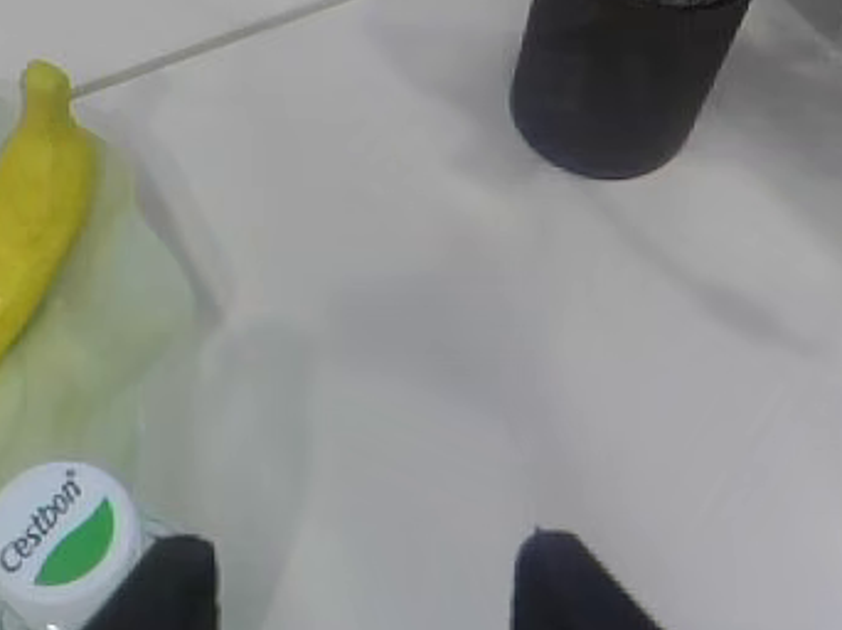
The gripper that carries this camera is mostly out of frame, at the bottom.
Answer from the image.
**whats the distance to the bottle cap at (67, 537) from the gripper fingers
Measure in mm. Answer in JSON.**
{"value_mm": 139}

